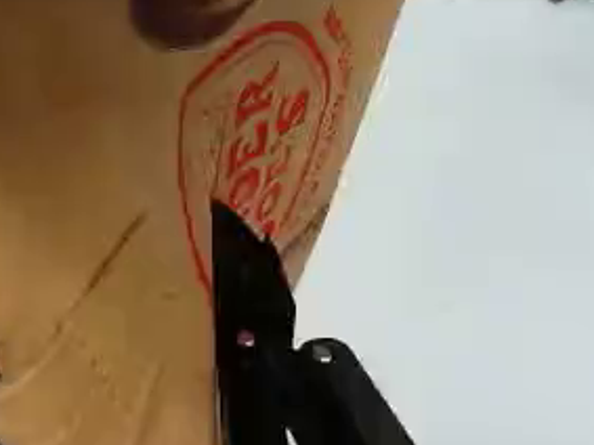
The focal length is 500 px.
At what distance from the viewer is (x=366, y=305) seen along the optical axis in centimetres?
97.4

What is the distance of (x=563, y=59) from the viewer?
123.6 cm

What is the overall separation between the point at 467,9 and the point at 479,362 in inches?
31.74

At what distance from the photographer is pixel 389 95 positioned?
112.9cm

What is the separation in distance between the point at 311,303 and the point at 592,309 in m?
0.504

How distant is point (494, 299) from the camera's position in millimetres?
1014

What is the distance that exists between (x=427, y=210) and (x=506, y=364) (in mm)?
289

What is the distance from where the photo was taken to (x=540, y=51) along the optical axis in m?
1.234

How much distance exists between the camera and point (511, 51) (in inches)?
48.07

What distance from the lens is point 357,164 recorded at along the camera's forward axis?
3.471ft

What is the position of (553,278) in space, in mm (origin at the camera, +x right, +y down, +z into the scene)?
(456, 92, 1045)

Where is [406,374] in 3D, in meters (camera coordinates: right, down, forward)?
(0.173, 0.249, 0.947)

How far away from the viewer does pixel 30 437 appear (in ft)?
0.290

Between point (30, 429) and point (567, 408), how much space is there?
103.9 cm

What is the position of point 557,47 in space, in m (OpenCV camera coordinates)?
(0.599, -0.417, 1.246)

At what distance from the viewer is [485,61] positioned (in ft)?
3.936
